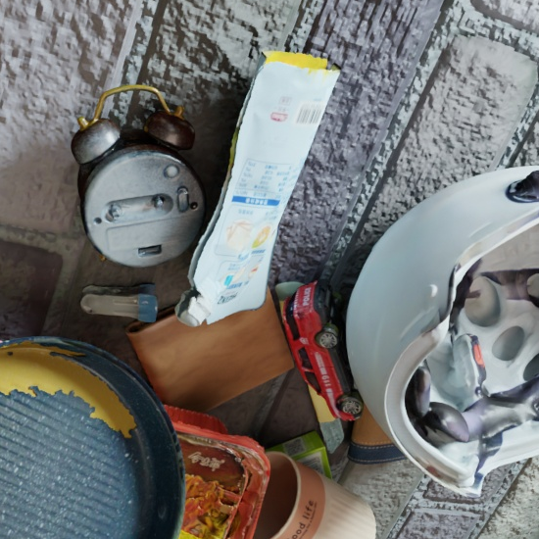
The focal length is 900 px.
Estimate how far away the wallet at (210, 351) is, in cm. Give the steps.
Opposite edges: (146, 377), (281, 322)
Actual span ≈ 11.5 cm
Span in pixels = √((281 − 146)² + (377 − 322)²) = 146 px
Distance from the camera = focal length × actual span / span in pixels = 900 × 11.5 / 146 = 70.9 cm
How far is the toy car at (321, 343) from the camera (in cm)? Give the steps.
Opposite edges: (305, 283), (339, 419)
Actual span ≈ 11.0 cm
Span in pixels = √((339 − 305)² + (419 − 283)²) = 140 px
Distance from the camera = focal length × actual span / span in pixels = 900 × 11.0 / 140 = 70.7 cm
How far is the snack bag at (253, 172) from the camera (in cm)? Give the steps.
Opposite edges: (303, 54), (212, 322)
Actual span ≈ 19.0 cm
Span in pixels = √((303 − 212)² + (322 − 54)²) = 283 px
Distance from the camera = focal length × actual span / span in pixels = 900 × 19.0 / 283 = 60.4 cm
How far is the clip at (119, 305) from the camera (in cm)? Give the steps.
Opposite edges: (80, 303), (157, 303)
Actual span ≈ 5.7 cm
Span in pixels = 157 − 80 = 77 px
Distance from the camera = focal length × actual span / span in pixels = 900 × 5.7 / 77 = 66.6 cm
